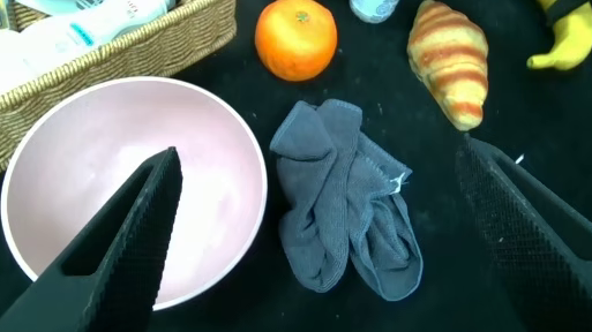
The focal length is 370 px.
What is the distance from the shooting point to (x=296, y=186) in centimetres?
27.3

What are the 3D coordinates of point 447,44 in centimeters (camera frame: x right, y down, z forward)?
(14.3, -11.5, 35.4)

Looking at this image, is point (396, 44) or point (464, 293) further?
point (396, 44)

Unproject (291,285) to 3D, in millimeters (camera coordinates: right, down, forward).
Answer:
(-4, 89, 278)

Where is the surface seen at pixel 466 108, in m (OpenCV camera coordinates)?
(0.160, -0.054, 0.351)

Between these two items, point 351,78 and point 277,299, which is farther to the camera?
point 351,78

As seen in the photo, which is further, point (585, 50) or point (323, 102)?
point (585, 50)

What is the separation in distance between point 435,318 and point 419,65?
0.233m

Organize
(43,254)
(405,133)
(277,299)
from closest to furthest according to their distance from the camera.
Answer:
1. (43,254)
2. (277,299)
3. (405,133)

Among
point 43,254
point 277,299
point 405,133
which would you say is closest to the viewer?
point 43,254

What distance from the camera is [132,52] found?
0.893 ft

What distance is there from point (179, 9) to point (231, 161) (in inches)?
4.83

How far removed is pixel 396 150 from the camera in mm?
342

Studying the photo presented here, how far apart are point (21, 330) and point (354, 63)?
0.352 meters

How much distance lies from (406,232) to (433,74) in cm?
16.9

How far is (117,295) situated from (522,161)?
0.392 meters

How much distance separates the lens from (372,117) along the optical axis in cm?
35.1

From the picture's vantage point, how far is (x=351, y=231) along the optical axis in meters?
0.251

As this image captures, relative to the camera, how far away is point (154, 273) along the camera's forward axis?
0.304 feet

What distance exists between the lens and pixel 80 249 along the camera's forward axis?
76 mm

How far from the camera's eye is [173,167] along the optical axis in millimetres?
109

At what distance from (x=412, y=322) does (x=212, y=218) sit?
171 millimetres

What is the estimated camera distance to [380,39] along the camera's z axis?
391mm
